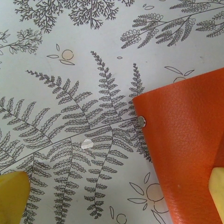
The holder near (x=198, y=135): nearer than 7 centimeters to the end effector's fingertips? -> yep
